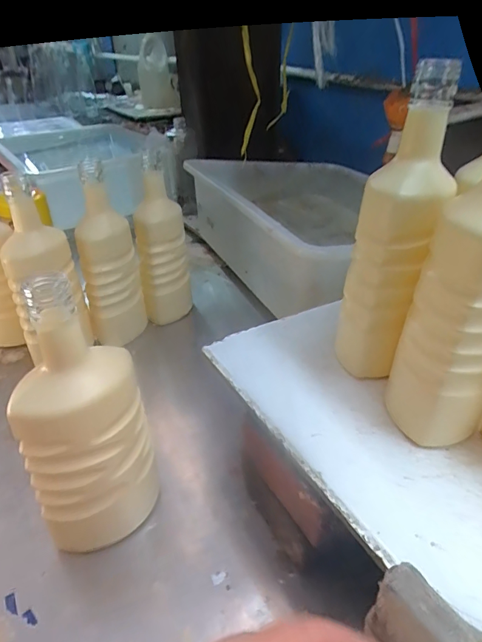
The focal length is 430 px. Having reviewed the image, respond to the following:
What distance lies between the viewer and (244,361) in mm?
439

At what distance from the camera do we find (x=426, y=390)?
1.046ft

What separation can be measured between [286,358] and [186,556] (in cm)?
20.4

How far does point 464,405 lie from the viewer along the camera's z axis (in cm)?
30.9

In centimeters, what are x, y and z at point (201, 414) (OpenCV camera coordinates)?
(-5.1, 12.0, 55.6)

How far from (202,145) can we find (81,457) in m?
0.883

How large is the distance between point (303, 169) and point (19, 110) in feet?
1.952

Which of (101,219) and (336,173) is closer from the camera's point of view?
(101,219)

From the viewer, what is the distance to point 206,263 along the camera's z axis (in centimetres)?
86.5

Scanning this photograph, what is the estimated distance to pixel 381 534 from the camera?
0.280 m

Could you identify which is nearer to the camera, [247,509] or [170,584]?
[170,584]

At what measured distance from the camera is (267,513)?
40.2 centimetres

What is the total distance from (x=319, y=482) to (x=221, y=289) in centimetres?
52.7

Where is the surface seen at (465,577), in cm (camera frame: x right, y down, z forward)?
(13.3, 15.2, 25.6)

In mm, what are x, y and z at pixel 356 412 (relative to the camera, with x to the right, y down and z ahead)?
(98, 78, 370)

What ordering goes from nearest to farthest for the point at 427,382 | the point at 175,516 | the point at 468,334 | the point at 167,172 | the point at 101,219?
the point at 468,334
the point at 427,382
the point at 175,516
the point at 101,219
the point at 167,172

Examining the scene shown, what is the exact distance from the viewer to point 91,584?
14.64 inches

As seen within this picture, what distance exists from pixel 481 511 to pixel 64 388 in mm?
298

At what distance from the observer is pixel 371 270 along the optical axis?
361 millimetres

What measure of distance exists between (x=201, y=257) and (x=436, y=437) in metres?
0.645

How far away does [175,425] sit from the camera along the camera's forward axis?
529 mm

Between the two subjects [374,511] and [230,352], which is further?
[230,352]

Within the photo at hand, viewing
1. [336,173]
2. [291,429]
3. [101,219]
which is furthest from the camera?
[336,173]
